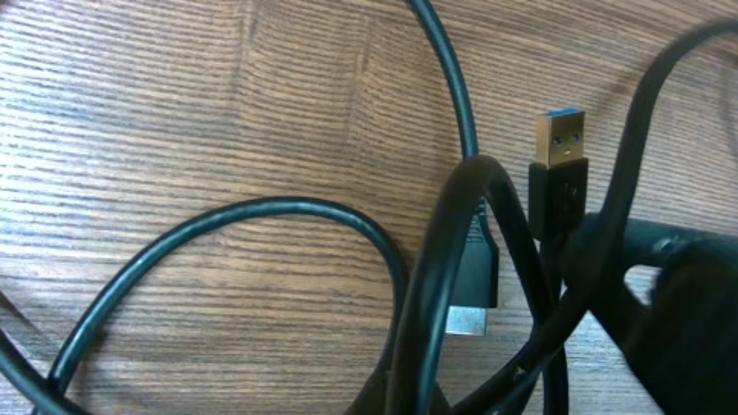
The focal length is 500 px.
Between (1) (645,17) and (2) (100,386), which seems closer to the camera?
(2) (100,386)

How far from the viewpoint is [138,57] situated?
148 mm

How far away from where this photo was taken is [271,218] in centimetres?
15.8

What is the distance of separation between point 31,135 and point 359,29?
99mm

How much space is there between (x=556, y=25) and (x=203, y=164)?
136 millimetres

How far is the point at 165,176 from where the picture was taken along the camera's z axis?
15.0 centimetres

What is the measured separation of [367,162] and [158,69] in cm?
6.7

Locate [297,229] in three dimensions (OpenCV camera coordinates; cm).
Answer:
(-2.2, 0.7, 16.0)

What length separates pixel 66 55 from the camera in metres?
0.143

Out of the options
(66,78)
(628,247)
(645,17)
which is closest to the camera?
(628,247)

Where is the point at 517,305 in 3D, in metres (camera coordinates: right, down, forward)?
(0.056, 0.037, 0.182)

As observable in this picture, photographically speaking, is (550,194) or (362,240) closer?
(550,194)

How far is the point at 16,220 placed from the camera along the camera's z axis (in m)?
0.140

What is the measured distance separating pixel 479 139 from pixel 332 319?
0.266ft

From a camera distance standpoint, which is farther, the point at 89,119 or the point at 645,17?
the point at 645,17

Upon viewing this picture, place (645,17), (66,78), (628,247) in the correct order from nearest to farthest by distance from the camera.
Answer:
(628,247) → (66,78) → (645,17)

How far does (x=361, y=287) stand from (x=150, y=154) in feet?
0.248

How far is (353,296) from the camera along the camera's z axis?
0.165 meters

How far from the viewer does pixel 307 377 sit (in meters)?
0.161

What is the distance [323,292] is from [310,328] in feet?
0.041

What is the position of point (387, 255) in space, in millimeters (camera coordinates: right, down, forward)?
(6, 16, 166)

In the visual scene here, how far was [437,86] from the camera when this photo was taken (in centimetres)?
17.2

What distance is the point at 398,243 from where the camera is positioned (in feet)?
0.554
